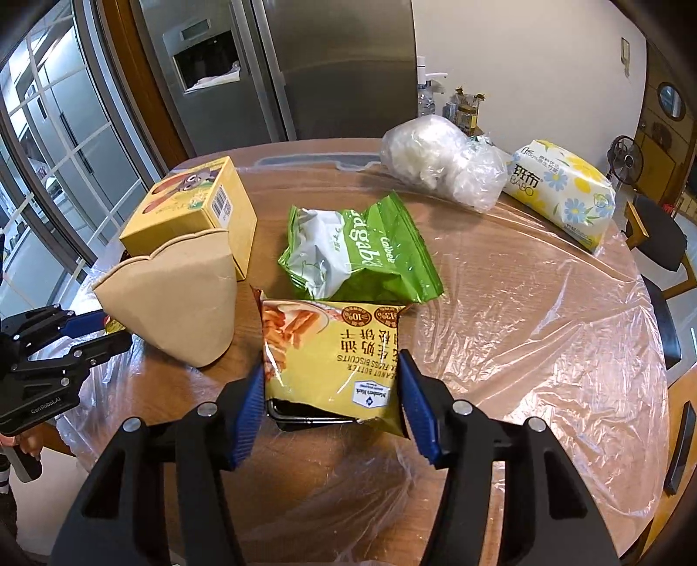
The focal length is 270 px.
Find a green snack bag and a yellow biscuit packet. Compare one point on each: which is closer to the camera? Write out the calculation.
Green snack bag: pixel (371, 256), depth ≈ 16.0 cm
Yellow biscuit packet: pixel (330, 356), depth ≈ 10.1 cm
Comparison: 10.1 < 16.0
Closer: yellow biscuit packet
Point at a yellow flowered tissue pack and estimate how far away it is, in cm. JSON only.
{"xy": [550, 180], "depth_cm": 17.3}
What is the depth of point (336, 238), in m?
0.162
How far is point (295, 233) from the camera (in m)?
0.181
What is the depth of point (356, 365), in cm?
10.1
